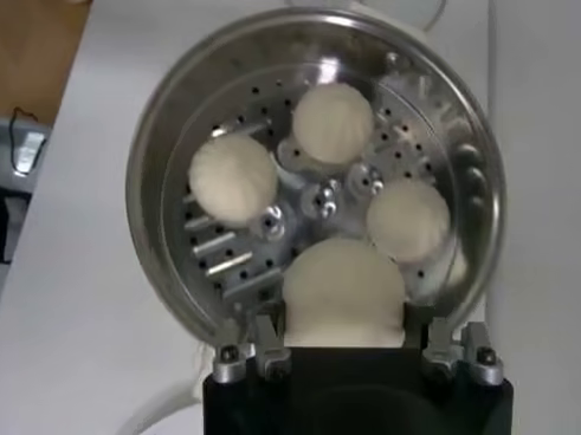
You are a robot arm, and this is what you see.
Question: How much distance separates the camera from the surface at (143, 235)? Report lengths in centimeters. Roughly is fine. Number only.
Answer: 28

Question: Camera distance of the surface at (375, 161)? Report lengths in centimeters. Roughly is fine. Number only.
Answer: 38

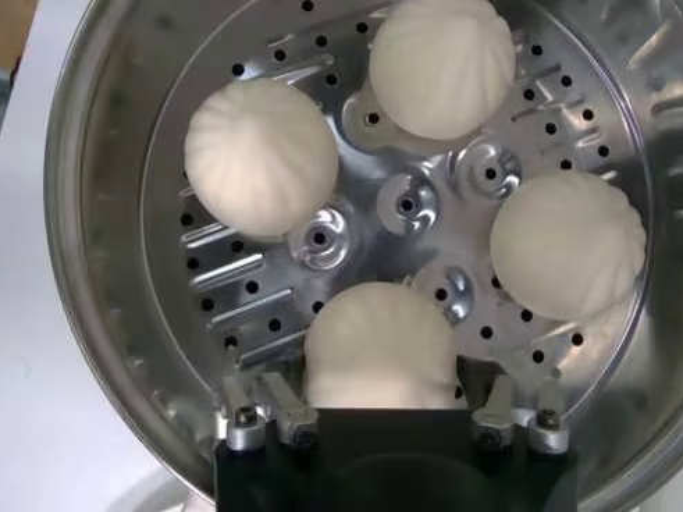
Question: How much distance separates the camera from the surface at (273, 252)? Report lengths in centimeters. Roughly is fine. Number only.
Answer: 25

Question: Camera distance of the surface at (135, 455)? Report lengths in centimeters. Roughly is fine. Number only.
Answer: 37

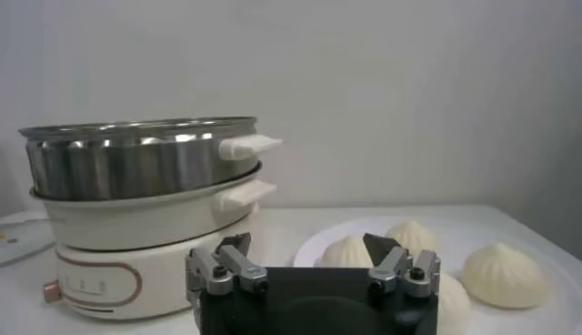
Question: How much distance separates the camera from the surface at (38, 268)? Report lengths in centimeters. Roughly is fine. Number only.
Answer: 50

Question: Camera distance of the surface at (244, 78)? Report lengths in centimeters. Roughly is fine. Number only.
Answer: 70

